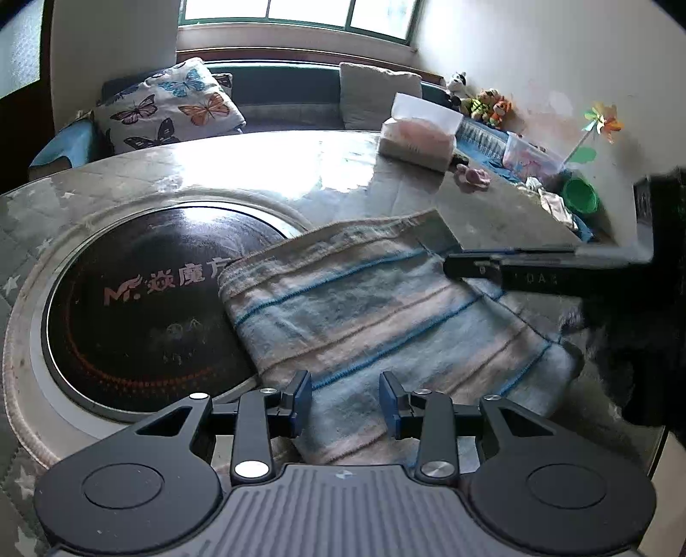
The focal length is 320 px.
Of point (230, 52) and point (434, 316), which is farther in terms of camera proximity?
point (230, 52)

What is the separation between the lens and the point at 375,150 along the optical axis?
1.664 feet

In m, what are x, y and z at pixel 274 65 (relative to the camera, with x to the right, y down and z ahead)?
(-0.400, -1.321, 1.398)

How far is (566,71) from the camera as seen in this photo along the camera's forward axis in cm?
122.8

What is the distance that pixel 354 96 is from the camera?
5.408 feet

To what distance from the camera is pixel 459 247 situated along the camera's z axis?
0.923 feet

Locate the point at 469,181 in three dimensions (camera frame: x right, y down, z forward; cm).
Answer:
(21.1, -20.4, 48.7)

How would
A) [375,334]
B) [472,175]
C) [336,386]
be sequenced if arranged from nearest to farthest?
1. [336,386]
2. [375,334]
3. [472,175]

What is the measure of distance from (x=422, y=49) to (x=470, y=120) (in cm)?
106.5

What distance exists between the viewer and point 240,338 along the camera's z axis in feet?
0.630

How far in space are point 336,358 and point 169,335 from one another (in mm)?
116

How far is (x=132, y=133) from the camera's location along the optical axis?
0.982 metres

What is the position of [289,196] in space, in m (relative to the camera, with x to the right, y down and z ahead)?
(-0.063, -0.118, 0.341)

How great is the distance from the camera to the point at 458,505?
4.9 cm

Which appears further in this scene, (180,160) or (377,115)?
(377,115)

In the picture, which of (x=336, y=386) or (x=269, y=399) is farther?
(x=336, y=386)

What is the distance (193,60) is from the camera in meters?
1.118

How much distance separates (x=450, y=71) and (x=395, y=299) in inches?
107.97

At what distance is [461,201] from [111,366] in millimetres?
455

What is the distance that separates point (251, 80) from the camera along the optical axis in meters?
1.394

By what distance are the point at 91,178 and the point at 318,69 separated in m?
1.692

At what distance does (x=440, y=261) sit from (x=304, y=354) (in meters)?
0.150

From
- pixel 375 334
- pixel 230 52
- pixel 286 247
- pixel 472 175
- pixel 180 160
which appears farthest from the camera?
pixel 230 52
